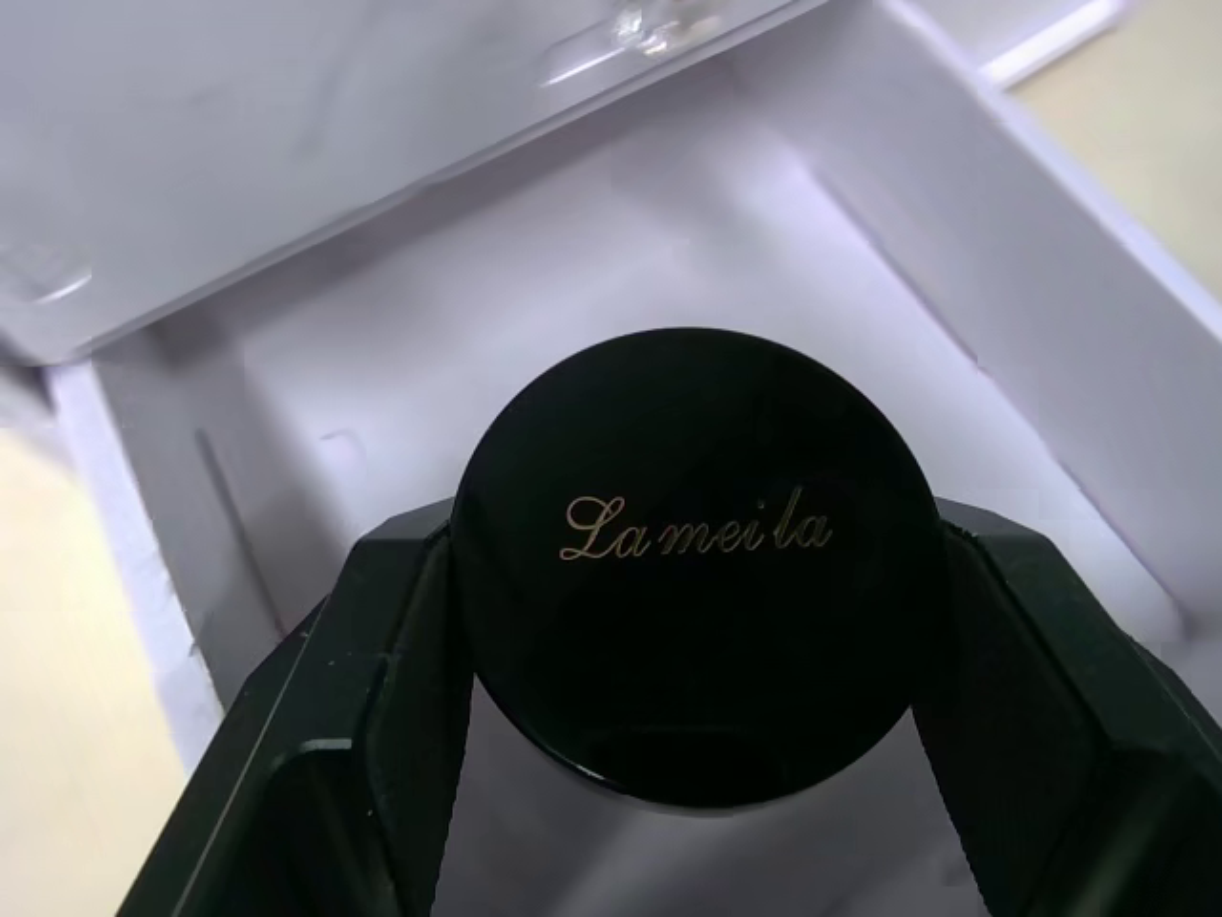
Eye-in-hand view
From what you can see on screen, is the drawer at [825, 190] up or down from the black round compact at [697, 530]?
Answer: up
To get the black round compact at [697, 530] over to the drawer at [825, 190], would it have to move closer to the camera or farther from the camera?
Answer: farther
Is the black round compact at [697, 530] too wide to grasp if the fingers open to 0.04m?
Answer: yes
